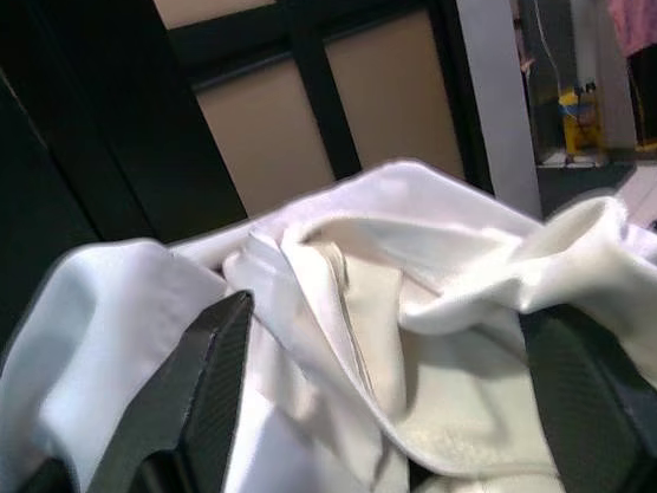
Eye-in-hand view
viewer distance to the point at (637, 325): 0.088 m
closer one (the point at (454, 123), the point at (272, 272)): the point at (272, 272)
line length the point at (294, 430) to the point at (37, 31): 0.349 m
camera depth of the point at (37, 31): 0.330 m
